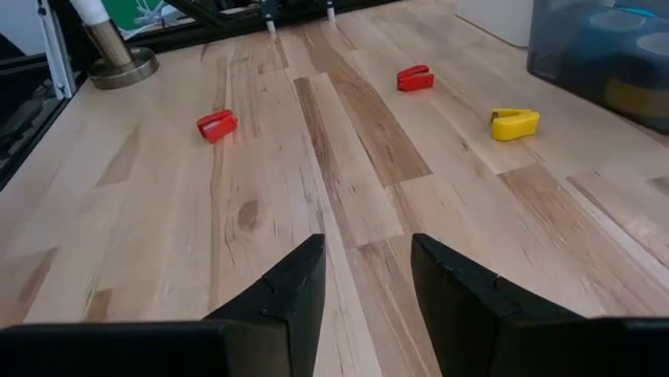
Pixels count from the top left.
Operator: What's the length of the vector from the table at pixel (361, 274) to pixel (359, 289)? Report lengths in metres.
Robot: 0.010 metres
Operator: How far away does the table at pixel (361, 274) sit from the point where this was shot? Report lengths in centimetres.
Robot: 21.9 centimetres
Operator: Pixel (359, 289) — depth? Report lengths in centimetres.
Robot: 21.2 centimetres
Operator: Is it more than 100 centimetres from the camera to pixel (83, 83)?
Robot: No
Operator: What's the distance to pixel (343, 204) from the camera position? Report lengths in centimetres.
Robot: 26.6 centimetres
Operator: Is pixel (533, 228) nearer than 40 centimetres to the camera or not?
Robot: Yes
